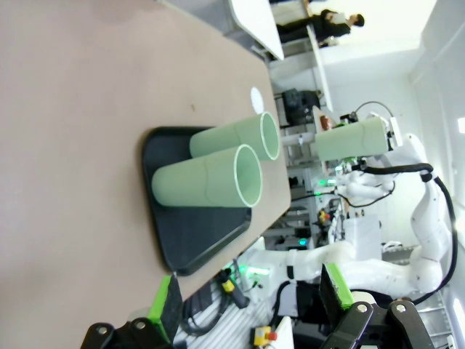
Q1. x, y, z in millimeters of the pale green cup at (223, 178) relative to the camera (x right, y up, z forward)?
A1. -11, 0, 333

